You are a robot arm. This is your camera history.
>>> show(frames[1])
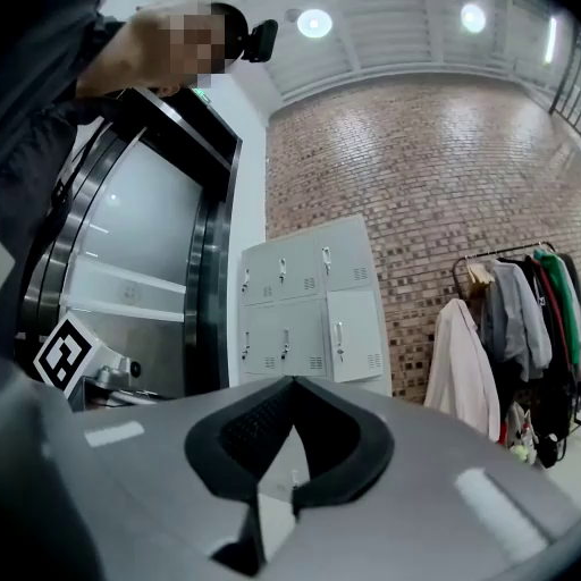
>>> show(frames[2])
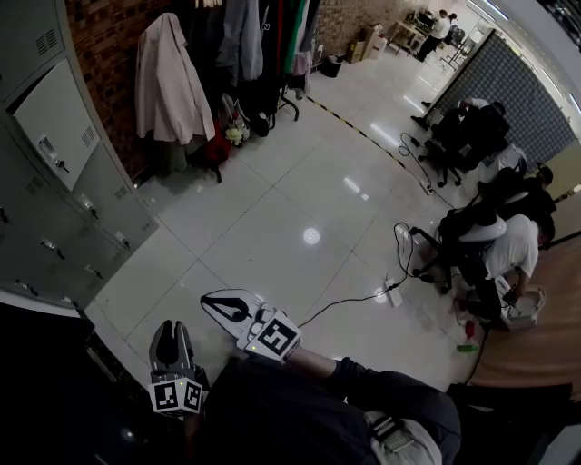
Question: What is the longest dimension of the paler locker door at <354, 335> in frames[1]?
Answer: 417 mm

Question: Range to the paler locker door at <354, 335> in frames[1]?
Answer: 764 mm

